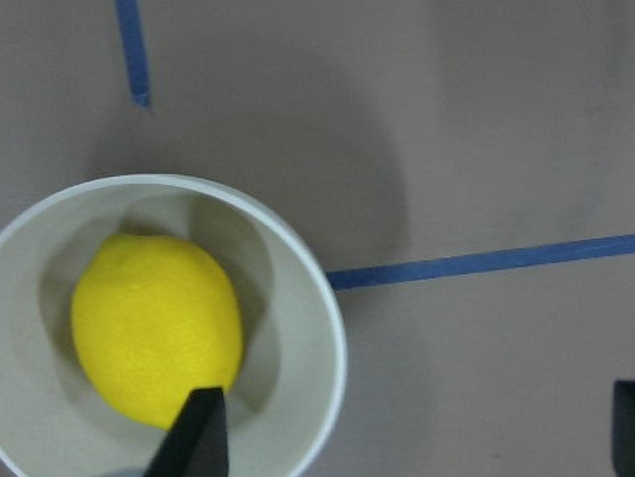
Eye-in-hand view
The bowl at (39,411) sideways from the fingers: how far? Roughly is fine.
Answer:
I'd say 16 centimeters left.
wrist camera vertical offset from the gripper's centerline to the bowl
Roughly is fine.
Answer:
It's 6 centimeters down.
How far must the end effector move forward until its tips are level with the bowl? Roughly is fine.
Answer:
Approximately 11 centimeters.
